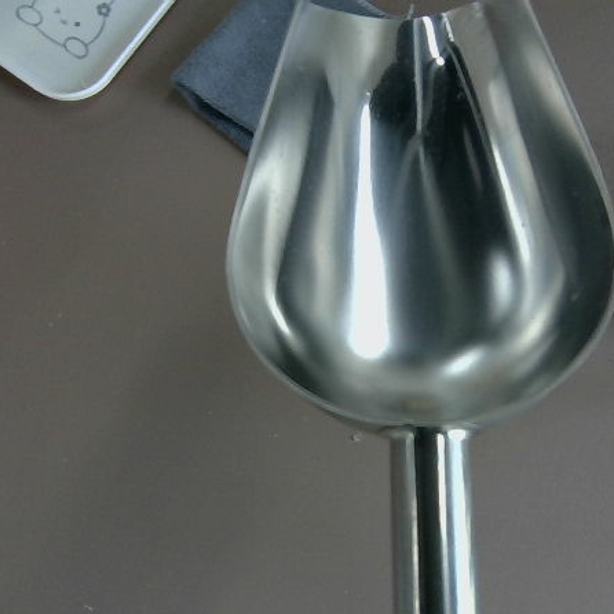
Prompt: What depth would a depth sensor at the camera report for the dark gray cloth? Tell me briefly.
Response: Roughly 42.6 cm from the viewpoint.

